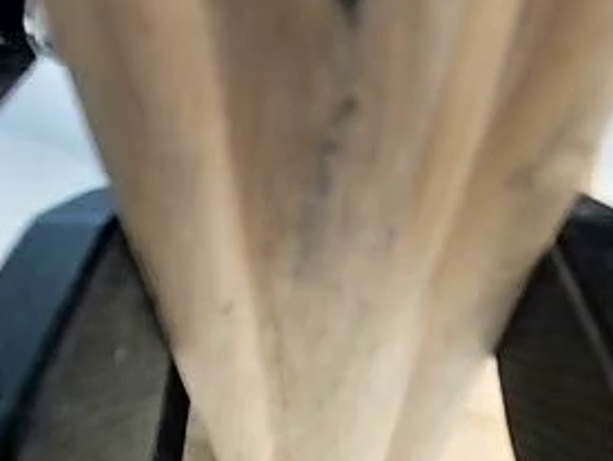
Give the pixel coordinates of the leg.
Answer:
(333,94)

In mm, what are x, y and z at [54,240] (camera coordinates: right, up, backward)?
(-25, -1, -68)

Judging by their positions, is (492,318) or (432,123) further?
(492,318)

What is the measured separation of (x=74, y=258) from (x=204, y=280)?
0.013 m

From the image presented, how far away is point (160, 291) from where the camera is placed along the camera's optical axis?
0.074m

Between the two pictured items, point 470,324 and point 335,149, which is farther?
point 470,324

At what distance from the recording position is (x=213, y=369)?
0.274ft

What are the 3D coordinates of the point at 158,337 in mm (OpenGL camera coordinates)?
(-17, -12, -80)

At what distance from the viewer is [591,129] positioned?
6.0 cm

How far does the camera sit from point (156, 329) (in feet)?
0.263

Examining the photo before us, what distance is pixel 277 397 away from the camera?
8.7cm

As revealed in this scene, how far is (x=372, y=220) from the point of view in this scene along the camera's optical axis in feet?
0.206

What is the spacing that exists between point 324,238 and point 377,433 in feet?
0.137

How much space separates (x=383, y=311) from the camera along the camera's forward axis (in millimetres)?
73

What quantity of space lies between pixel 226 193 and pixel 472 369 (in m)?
0.042

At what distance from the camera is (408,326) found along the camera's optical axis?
7.7 cm

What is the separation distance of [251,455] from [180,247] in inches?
1.83
